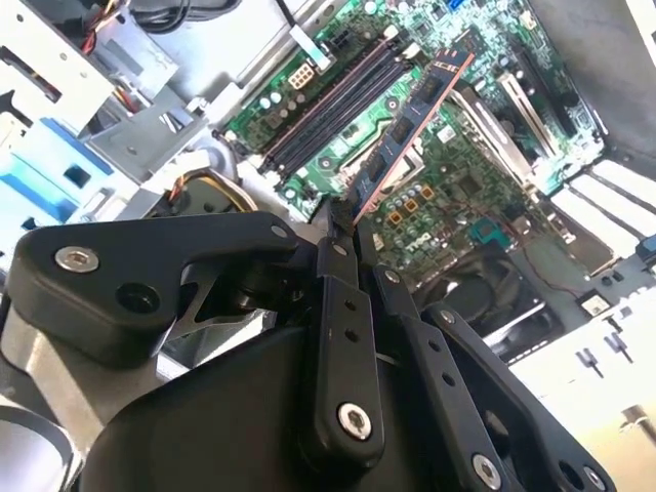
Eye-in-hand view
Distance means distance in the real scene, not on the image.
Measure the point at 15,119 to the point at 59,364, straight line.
192 mm
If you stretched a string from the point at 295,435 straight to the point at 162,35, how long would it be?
351 mm
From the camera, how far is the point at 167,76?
284 mm
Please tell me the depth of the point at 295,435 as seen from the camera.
64 mm
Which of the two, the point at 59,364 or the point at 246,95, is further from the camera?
the point at 246,95
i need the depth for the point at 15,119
198 mm
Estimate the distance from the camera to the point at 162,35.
323 mm
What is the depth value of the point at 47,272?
64 mm
